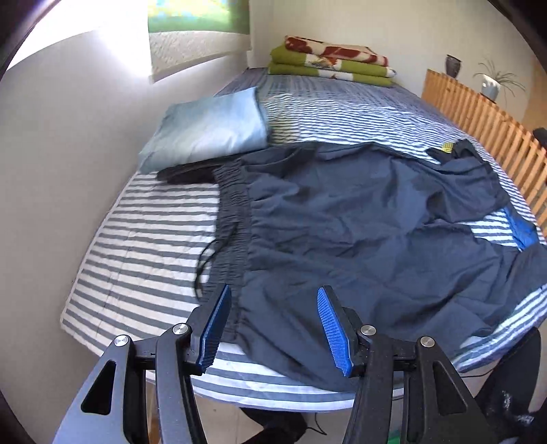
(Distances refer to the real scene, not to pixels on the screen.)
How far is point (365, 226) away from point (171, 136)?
1.358 ft

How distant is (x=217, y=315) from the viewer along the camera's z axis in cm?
8.8

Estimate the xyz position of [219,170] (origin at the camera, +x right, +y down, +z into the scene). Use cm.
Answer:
(-9.8, -11.7, 37.2)

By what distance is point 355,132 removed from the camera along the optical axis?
561 millimetres

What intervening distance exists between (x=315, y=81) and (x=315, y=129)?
798mm

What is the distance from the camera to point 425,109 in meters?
0.864

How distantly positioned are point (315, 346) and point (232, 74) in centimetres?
152.4

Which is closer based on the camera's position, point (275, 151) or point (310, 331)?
point (310, 331)

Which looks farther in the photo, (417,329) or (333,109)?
(333,109)

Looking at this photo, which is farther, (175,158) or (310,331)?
(175,158)

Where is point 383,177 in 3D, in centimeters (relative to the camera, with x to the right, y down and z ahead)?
(22.4, -11.5, 37.7)

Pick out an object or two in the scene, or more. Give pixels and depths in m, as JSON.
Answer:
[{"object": "pants", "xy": [359, 218], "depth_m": 0.315}, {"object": "striped bed", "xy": [144, 259], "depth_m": 0.298}]

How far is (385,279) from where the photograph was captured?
254 mm

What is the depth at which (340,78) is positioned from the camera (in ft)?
3.712

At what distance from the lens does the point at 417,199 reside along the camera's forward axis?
32.2cm

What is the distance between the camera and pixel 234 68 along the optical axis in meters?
1.121

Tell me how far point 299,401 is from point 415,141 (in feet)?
2.490

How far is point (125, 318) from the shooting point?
0.781ft
